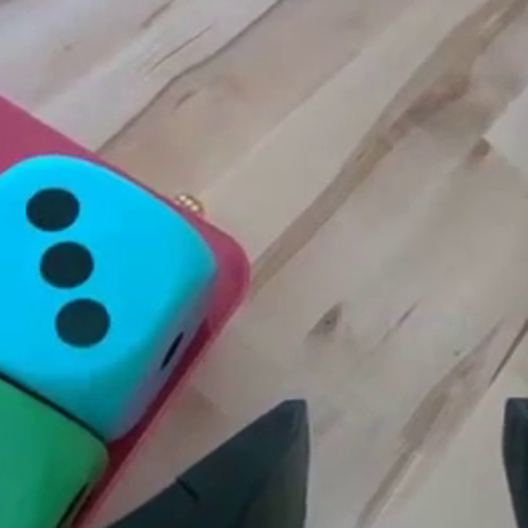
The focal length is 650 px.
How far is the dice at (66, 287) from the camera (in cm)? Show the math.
Actual size ≈ 7.9 cm
Opposite edges: (13, 380), (128, 181)
Size in the image = √((128 − 13)² + (380 − 181)²) = 230 px
Depth = focal length × actual size ÷ size in the image = 650 × 7.9 ÷ 230 = 22.3 cm
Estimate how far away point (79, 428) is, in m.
0.212
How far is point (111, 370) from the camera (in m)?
0.212
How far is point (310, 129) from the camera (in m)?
0.359
